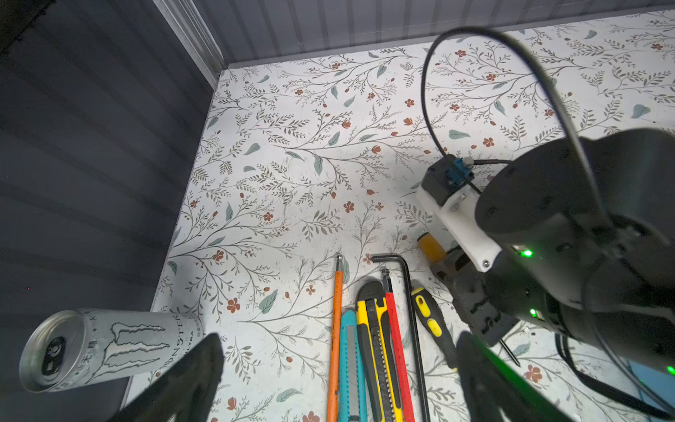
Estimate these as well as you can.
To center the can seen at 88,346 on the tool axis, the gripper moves 7.7 inches left and 3.4 inches down.
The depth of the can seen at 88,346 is 7.4 inches.
